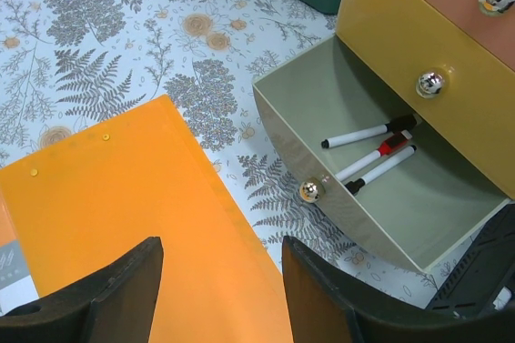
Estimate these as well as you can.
Which side of the image has the orange folder near (134, 177) in it, right or left?
(A) right
(B) left
(B)
Which direction, right or left, would a camera pan that heads away from the orange folder near (134, 177)?
(A) left
(B) right
(B)
